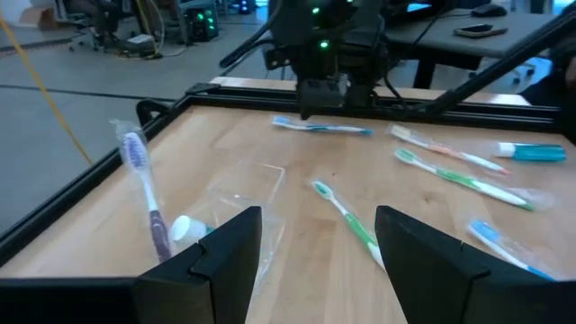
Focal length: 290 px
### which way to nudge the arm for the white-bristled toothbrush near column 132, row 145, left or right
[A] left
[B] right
[A]

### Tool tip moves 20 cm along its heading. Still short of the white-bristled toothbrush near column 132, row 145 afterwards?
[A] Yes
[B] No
[B]

